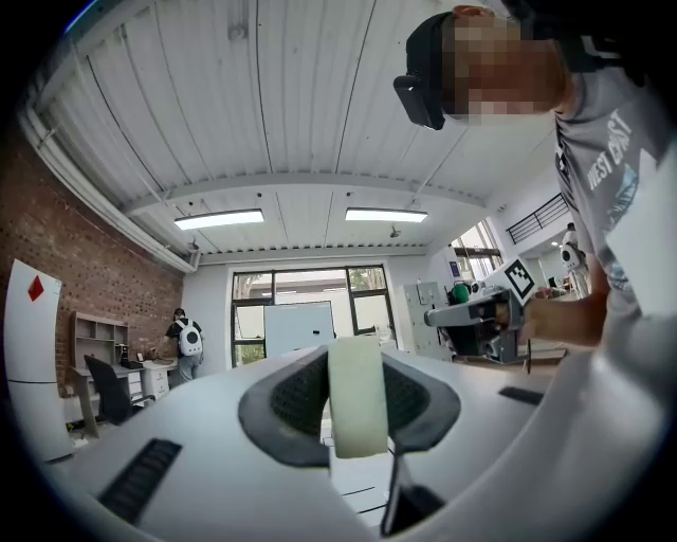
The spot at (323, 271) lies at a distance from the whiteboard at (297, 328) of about 1.5m.
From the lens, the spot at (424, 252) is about 4.0m away.
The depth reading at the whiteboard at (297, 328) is 2.6m.
